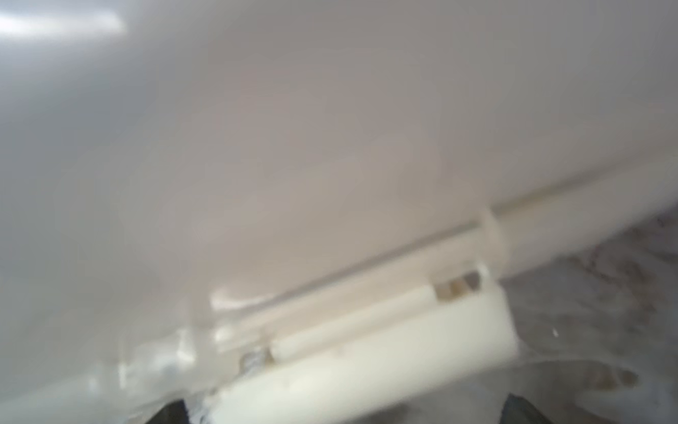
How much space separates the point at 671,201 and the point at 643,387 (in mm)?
63

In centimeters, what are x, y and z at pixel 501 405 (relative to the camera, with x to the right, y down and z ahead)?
(5.6, 6.2, 11.5)

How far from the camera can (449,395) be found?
0.12 metres

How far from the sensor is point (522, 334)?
12.0 cm

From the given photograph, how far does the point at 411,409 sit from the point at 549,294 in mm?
64

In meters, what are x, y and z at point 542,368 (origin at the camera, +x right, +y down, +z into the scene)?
(0.071, 0.051, 0.116)

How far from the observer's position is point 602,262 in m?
0.12

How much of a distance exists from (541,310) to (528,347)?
0.01 m

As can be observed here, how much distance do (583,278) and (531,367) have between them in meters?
0.04

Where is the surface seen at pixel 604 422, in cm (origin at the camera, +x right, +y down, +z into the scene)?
(8.7, 6.4, 10.8)

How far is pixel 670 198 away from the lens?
12.4 centimetres

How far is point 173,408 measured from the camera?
88 mm

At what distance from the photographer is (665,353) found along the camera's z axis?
0.358 feet

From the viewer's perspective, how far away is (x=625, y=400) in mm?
108

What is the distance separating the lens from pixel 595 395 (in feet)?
0.36

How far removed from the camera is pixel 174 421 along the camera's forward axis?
86 millimetres

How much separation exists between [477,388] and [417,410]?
0.02 meters
